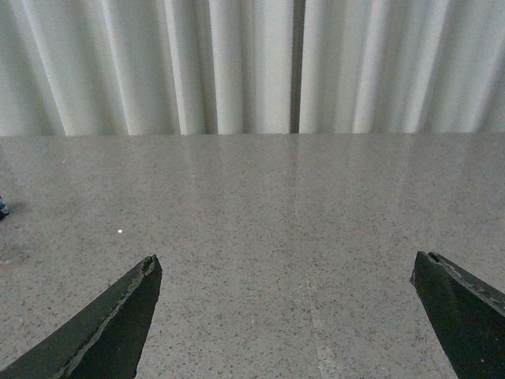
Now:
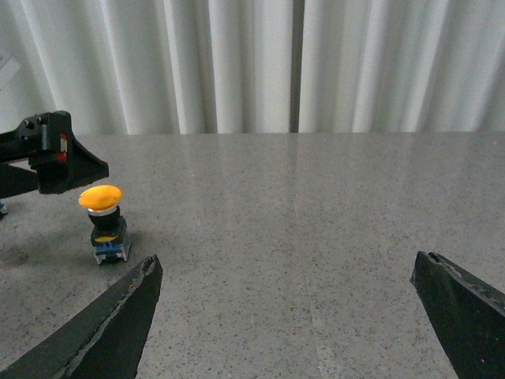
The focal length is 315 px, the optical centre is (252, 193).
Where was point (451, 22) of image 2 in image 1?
[451, 23]
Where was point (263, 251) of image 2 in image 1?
[264, 251]
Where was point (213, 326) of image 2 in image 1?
[213, 326]
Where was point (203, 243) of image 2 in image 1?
[204, 243]
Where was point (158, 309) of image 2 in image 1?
[158, 309]
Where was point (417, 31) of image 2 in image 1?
[417, 32]
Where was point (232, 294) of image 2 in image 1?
[232, 295]
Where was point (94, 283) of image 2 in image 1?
[95, 283]
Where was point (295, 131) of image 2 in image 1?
[296, 132]
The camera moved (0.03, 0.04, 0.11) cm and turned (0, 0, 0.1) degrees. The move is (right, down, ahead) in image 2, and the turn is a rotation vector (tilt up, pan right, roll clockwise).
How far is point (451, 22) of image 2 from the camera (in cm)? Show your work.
Same point in image 1: (451, 23)
Lens distortion: small
With the camera's turn undone = (451, 23) rotated by (0, 0, -0.1) degrees = (451, 23)
Disparity in y = 23 - 22 = 1 px, too small to triangulate
Depth ≈ 59.3 cm
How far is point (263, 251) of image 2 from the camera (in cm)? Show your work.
Same point in image 1: (264, 251)
Lens distortion: small
With the camera's turn undone = (264, 251) rotated by (0, 0, -0.1) degrees = (264, 251)
Disparity in x = 264 - 263 = 1 px, too small to triangulate
Depth ≈ 34.5 cm
